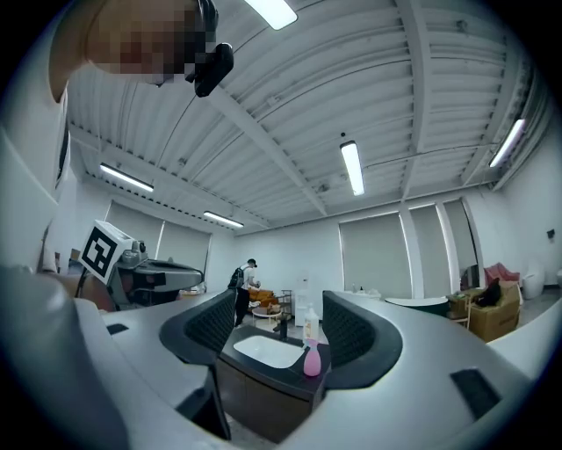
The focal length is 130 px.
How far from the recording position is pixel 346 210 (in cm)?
301.8

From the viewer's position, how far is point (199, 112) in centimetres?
110.9

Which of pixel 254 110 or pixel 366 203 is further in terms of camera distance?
pixel 366 203

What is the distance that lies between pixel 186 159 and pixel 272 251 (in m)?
3.255

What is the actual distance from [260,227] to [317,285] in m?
2.579

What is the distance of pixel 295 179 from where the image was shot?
6.642ft

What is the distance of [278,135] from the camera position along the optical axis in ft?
4.930

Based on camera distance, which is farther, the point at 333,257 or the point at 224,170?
the point at 333,257

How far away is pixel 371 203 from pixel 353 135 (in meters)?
1.879

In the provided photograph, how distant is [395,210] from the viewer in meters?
2.584

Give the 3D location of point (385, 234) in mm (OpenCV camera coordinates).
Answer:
(2425, 219, 2621)

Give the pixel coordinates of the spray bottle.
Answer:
(312, 360)

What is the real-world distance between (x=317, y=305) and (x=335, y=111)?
12.103 ft

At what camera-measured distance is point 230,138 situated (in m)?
1.480

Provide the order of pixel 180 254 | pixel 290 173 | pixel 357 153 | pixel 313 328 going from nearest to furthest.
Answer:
pixel 313 328
pixel 357 153
pixel 290 173
pixel 180 254

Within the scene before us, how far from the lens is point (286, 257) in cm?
376.9

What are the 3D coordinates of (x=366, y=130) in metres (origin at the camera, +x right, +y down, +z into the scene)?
(1.072, -1.179, 1.280)

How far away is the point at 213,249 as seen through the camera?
14.371ft
